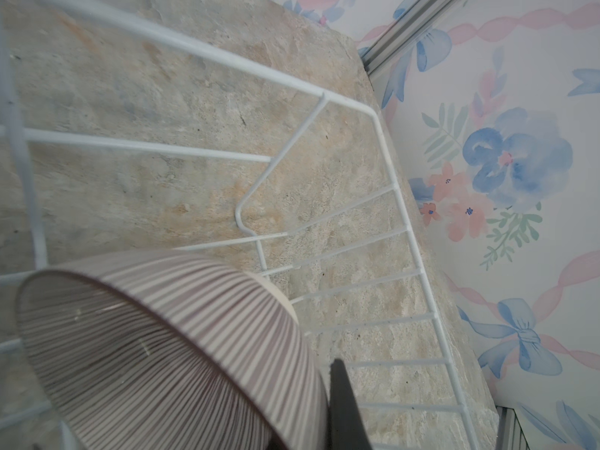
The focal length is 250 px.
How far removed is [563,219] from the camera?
371 millimetres

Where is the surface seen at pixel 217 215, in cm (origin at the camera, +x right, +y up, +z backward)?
(-6.4, 0.7, -20.3)

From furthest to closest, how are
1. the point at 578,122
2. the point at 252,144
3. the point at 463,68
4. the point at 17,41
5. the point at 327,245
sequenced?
the point at 463,68 > the point at 578,122 > the point at 327,245 > the point at 252,144 > the point at 17,41

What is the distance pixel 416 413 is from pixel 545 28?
0.528 m

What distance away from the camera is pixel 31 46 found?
161 mm

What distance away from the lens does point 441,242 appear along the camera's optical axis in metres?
0.512

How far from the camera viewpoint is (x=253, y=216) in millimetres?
223

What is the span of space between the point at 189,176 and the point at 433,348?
37.9 centimetres

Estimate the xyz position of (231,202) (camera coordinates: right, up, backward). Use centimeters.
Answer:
(-5.6, 1.7, -21.5)

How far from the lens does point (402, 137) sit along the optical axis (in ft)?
1.714

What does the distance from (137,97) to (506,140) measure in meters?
0.514

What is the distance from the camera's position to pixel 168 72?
0.212m

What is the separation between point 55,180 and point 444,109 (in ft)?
1.778

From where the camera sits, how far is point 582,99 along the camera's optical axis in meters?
0.336

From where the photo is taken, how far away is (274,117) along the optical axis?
276 mm

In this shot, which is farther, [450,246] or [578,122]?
[450,246]

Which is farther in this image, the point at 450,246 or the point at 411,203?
the point at 450,246
